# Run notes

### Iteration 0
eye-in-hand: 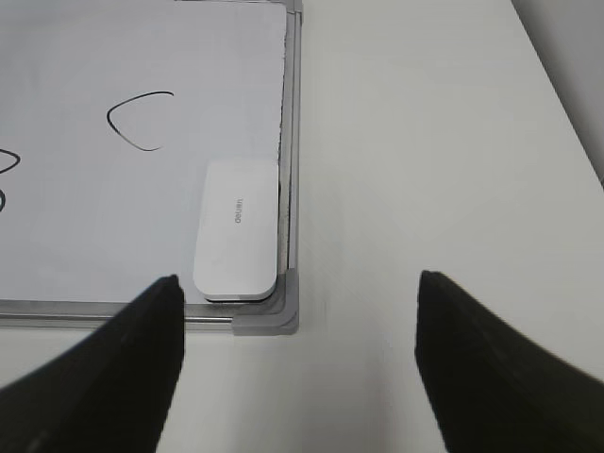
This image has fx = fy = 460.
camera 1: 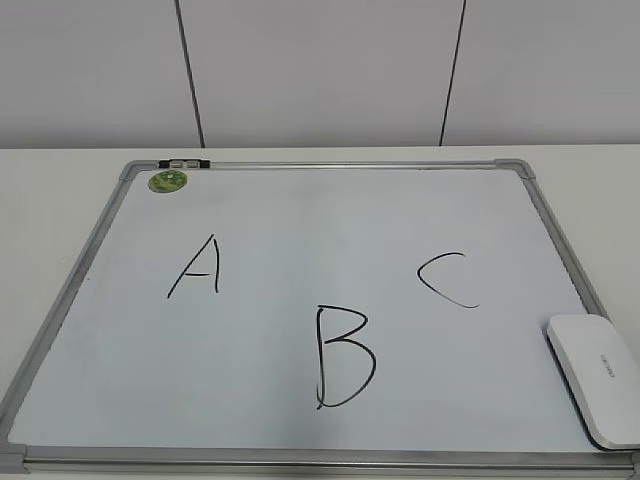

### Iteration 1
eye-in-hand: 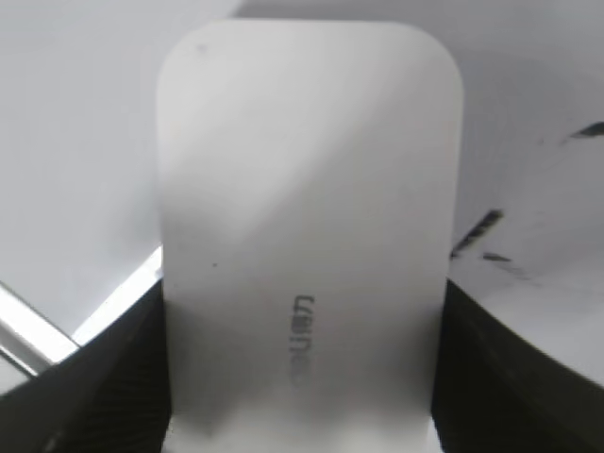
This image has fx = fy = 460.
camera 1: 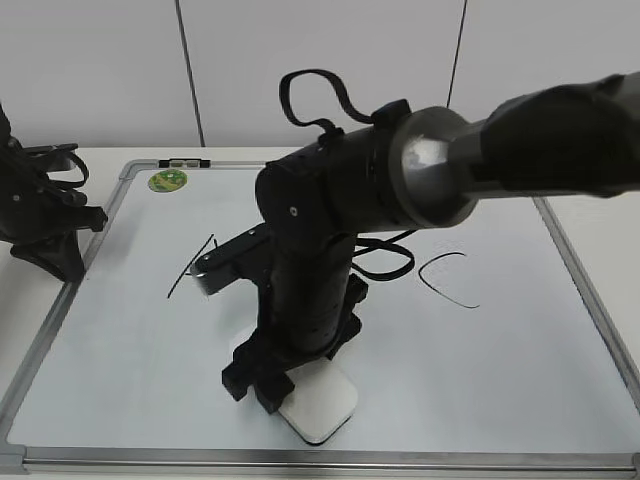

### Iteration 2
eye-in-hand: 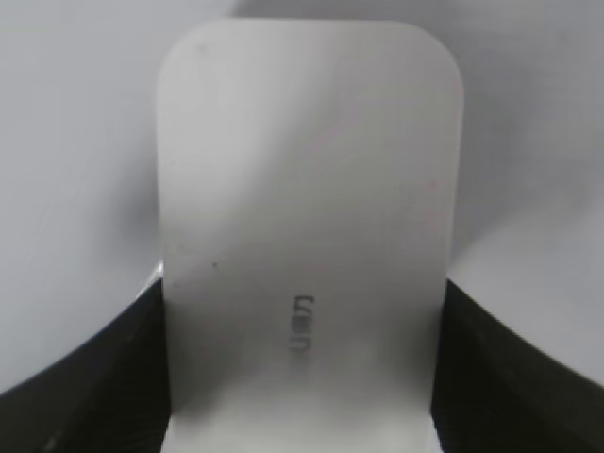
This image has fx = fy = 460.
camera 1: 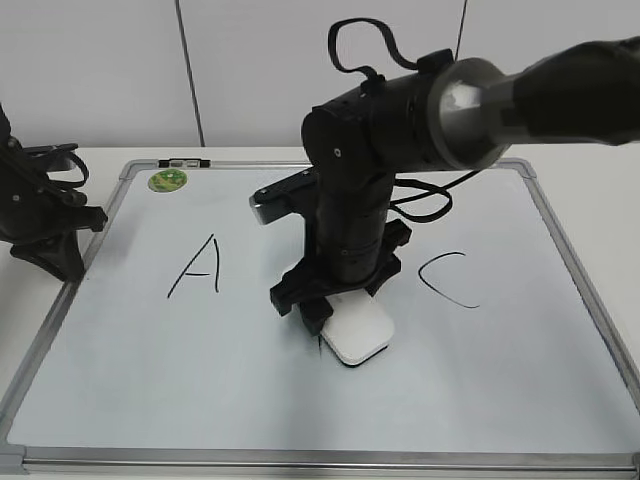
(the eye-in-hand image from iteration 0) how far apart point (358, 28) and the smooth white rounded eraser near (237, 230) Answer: approximately 12.9 inches
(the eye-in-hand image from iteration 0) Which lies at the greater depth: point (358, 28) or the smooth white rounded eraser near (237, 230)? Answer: point (358, 28)
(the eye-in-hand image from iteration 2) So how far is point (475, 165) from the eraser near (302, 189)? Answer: approximately 3.1 inches
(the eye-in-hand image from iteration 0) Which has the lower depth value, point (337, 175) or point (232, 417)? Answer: point (232, 417)
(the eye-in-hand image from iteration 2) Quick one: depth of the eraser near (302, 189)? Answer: approximately 3.7 inches
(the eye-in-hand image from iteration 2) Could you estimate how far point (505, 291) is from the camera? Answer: approximately 6.3 inches
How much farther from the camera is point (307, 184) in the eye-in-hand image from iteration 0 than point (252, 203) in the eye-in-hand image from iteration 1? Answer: 13.2 inches
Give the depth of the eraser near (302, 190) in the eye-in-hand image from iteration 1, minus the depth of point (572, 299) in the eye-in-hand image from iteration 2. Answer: -2.6 inches
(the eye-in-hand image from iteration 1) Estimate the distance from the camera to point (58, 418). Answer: approximately 2.4 inches
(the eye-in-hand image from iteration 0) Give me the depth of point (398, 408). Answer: approximately 12.6 inches
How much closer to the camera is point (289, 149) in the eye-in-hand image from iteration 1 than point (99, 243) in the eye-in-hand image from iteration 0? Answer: 11.5 inches
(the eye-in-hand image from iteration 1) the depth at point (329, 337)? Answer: approximately 3.9 inches
